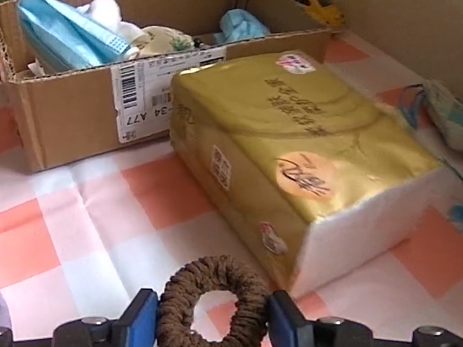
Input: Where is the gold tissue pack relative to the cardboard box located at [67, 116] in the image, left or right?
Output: Right
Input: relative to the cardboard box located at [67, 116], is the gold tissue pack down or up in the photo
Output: Down
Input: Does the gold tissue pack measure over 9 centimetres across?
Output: Yes
